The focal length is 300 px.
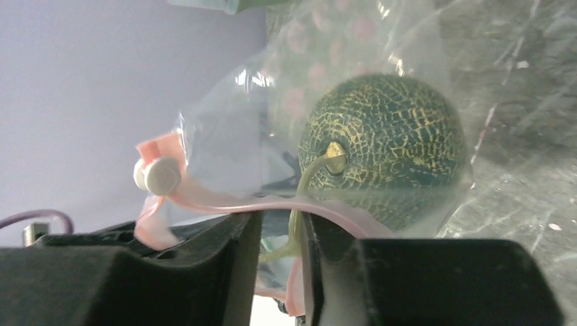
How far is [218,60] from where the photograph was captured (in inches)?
25.61

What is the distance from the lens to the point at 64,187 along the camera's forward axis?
0.618 metres

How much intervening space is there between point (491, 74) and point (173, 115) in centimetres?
59.7

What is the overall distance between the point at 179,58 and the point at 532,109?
0.594 m

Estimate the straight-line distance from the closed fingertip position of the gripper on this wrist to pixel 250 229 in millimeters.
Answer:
42

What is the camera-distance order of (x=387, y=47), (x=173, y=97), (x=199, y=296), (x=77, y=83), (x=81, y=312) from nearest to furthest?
(x=81, y=312), (x=199, y=296), (x=387, y=47), (x=77, y=83), (x=173, y=97)

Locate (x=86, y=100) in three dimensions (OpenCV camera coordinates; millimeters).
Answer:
(-400, -118, 564)

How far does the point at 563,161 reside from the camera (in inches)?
9.34

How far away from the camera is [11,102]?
0.513 meters

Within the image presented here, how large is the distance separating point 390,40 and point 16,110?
636mm

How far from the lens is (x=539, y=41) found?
0.763ft

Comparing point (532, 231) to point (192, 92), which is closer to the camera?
point (532, 231)

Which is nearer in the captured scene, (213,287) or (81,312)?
(81,312)

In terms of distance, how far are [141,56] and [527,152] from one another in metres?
0.628

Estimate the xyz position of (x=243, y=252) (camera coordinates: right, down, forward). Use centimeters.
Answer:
(-1.6, 3.0, 9.7)

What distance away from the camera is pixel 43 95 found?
1.733ft

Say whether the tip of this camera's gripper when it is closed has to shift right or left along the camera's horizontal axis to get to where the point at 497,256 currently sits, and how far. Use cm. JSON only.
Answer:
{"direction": "right", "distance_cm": 2.9}

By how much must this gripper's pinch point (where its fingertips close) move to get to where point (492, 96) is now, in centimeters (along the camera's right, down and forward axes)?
(19.1, -8.0, 12.3)

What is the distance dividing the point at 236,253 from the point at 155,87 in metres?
0.621

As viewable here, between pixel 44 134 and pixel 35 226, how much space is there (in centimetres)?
50.4

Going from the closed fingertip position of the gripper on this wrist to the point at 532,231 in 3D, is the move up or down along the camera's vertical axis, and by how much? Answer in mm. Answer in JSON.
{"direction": "down", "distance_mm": 46}

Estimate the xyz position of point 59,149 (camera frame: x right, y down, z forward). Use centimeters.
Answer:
(-46.6, -2.5, 58.0)

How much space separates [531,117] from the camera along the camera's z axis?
250mm

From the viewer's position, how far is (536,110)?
24.5cm

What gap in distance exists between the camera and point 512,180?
0.275 meters

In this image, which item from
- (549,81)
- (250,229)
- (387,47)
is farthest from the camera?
(387,47)
